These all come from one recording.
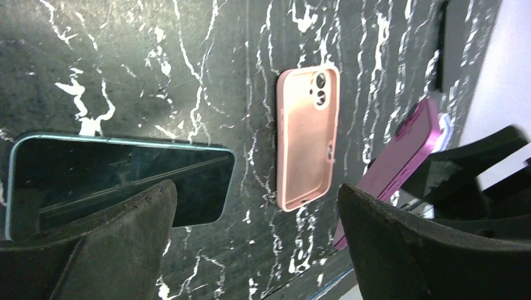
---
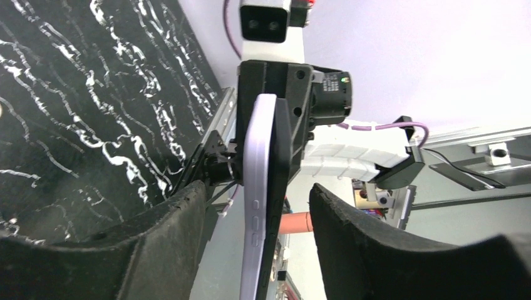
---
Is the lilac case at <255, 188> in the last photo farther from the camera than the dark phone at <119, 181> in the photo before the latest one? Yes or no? No
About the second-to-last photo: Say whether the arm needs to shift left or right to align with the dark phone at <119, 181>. Left
